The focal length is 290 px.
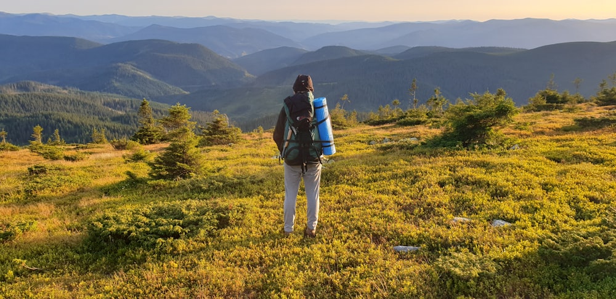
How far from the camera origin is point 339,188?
1134 cm

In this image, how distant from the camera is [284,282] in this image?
5855 millimetres

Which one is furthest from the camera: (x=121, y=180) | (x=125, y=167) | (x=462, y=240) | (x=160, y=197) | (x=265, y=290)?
(x=125, y=167)

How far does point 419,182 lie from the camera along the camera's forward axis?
10.9m

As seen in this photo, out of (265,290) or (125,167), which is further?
(125,167)

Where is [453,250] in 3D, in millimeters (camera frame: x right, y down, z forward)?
(3164, 2210, 6375)

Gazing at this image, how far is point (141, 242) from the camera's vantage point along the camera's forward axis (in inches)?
289

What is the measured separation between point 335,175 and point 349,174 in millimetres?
624

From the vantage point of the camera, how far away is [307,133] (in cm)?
684

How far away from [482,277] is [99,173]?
18.6 metres

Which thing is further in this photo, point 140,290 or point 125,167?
point 125,167

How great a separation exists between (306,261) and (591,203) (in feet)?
25.8

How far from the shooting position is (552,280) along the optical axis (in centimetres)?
525

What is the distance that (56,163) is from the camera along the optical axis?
18.6m

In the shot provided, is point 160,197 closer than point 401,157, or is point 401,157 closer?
point 160,197

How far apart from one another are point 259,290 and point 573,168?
12127 mm

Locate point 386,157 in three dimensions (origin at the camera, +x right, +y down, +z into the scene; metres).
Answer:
(4.08, 0.43, 15.19)

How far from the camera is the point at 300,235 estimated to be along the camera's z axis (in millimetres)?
7766

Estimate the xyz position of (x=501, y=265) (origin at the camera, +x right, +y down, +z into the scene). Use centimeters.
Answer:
(380, 228, 573)

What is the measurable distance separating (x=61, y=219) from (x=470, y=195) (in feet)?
43.4

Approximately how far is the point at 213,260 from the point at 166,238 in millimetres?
1734

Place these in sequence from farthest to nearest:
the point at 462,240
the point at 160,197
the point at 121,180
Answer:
the point at 121,180
the point at 160,197
the point at 462,240

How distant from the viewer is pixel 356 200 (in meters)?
9.90
